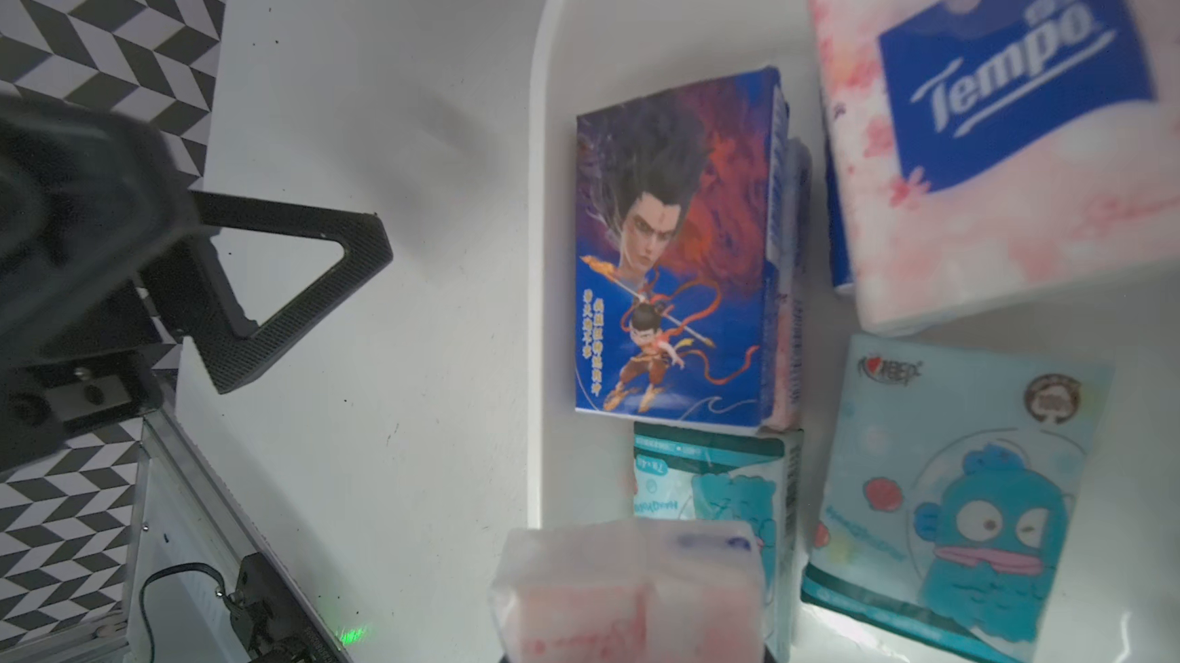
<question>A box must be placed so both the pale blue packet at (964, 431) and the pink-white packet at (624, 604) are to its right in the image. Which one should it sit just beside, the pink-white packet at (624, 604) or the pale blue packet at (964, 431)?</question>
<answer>the pink-white packet</answer>
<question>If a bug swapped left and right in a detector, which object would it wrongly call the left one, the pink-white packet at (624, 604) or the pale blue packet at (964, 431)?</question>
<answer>the pale blue packet</answer>
